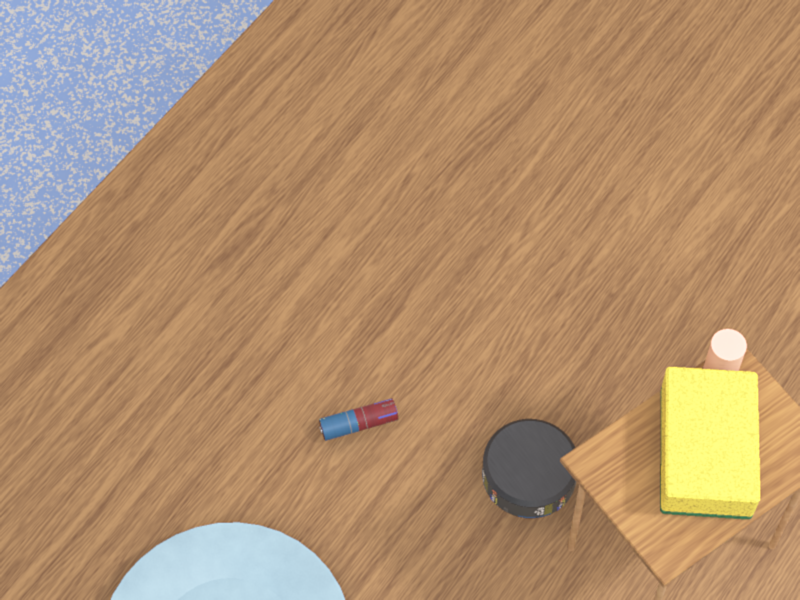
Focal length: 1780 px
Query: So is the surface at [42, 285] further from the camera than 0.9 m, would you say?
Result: Yes
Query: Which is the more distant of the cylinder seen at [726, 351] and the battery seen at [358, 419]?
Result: battery
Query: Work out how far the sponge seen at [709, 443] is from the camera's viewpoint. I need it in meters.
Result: 1.35
